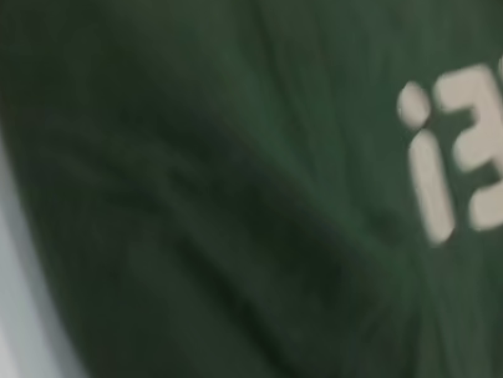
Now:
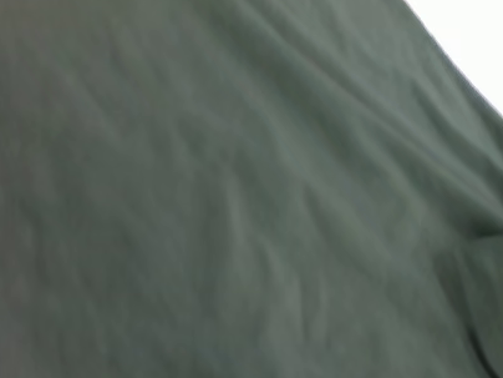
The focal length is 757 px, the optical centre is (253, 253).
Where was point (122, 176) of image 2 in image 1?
out of view
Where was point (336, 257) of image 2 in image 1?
out of view
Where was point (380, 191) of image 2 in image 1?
out of view
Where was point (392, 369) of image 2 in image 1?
[446, 3]
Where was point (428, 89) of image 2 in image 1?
out of view
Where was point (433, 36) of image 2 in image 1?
out of view
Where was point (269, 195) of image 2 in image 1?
out of view
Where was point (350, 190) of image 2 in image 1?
out of view
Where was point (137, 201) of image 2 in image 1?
out of view
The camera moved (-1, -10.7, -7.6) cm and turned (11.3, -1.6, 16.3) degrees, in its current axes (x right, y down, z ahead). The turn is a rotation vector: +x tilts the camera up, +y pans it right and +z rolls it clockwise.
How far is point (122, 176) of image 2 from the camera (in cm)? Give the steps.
Same point in image 1: out of view, so can't triangulate
Depth by eye: about 34.7 cm
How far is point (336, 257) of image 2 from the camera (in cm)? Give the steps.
Same point in image 1: out of view, so can't triangulate
Depth by eye: about 37.8 cm
